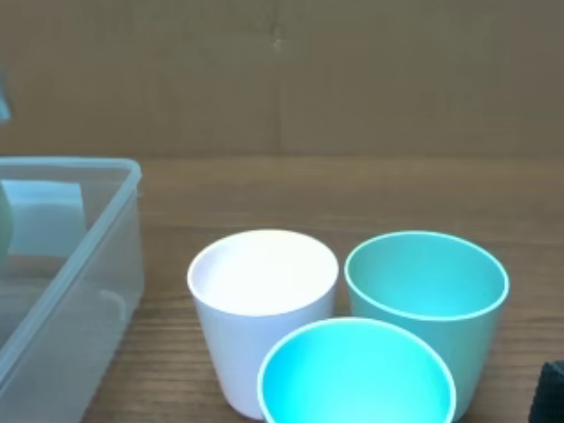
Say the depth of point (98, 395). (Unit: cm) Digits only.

35

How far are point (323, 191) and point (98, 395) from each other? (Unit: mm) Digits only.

290

